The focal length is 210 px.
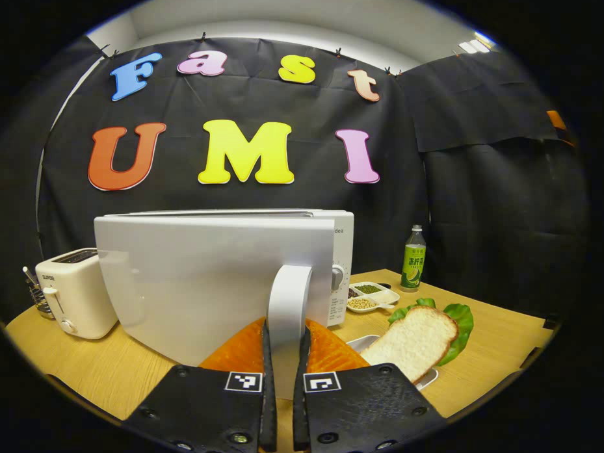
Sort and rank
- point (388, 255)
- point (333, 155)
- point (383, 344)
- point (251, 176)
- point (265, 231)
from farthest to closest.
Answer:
point (388, 255) > point (333, 155) > point (251, 176) > point (383, 344) > point (265, 231)

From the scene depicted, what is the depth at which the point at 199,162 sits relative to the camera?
61.1cm

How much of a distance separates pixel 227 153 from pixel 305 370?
72.7cm

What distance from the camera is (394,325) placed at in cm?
22.3

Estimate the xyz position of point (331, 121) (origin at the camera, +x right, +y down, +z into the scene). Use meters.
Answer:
(0.132, -0.507, 0.782)

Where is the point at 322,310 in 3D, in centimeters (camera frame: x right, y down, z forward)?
(1.5, 6.4, 12.9)

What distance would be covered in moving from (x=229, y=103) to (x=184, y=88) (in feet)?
0.722

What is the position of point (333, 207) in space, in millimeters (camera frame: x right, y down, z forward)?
(120, -80, 771)

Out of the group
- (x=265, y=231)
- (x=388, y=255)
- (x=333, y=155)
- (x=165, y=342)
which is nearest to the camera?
(x=265, y=231)

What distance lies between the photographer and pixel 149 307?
0.137 metres

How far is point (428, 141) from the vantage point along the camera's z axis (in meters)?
0.866

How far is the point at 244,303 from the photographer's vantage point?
0.125 meters

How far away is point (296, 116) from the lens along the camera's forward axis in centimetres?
73.3

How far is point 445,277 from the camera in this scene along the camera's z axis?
819 mm

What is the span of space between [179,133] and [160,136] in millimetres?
70

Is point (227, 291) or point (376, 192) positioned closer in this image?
point (227, 291)

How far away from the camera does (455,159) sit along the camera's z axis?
75.5 centimetres

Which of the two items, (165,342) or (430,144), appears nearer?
(165,342)

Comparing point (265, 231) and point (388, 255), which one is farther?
point (388, 255)

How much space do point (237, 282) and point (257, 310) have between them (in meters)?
0.026

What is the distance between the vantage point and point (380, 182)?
0.850 m

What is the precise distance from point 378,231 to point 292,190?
417 millimetres

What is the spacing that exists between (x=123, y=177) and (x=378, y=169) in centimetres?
100.4
